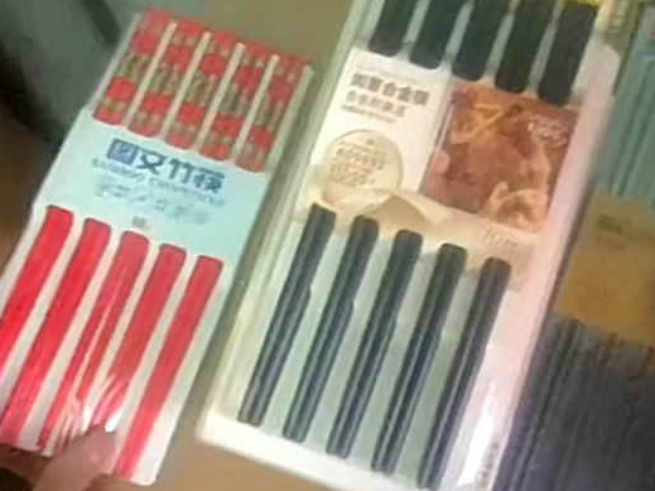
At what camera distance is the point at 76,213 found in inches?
16.50

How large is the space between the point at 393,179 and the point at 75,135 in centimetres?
19.9

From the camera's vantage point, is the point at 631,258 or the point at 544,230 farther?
the point at 631,258

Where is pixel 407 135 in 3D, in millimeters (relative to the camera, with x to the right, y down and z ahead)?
(32, -44, 317)

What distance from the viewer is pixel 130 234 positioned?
1.376ft

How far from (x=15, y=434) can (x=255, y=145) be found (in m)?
0.18

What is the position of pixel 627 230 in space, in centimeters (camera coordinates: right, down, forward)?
(14.4, -0.7, 37.0)

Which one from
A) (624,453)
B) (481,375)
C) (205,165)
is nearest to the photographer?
(481,375)

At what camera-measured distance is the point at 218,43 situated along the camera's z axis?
0.46m

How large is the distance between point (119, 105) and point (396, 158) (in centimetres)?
19.2

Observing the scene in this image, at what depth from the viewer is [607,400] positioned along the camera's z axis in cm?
34.5

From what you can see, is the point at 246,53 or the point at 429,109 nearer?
the point at 429,109

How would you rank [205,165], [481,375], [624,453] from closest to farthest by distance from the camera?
[481,375], [624,453], [205,165]

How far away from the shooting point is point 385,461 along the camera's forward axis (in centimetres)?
30.1

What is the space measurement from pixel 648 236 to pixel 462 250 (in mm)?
118

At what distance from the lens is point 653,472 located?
1.090 ft

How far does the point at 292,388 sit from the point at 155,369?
4.60 inches

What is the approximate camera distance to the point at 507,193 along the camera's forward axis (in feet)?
1.00

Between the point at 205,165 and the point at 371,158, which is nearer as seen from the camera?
the point at 371,158

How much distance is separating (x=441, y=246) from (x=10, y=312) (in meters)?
0.22

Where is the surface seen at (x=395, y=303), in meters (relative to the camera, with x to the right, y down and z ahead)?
(0.027, 0.023, 0.312)

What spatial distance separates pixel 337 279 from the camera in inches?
12.50

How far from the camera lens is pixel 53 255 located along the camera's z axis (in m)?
0.41
